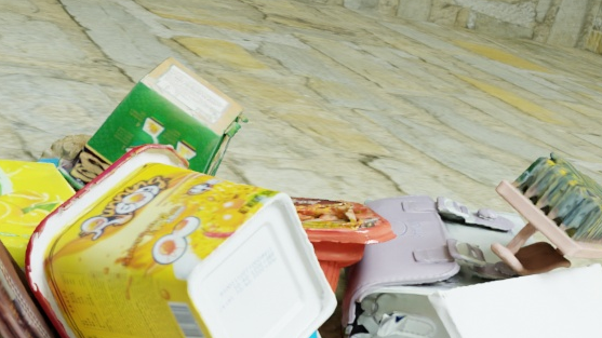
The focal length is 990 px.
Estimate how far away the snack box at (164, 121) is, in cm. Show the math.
Endpoints: (184, 65), (77, 187)
Real span ≈ 13.5 cm
Span in the image = √((184 − 77)² + (187 − 65)²) = 162 px
Distance = focal length × real span / span in the image = 990 × 13.5 / 162 = 82.5 cm
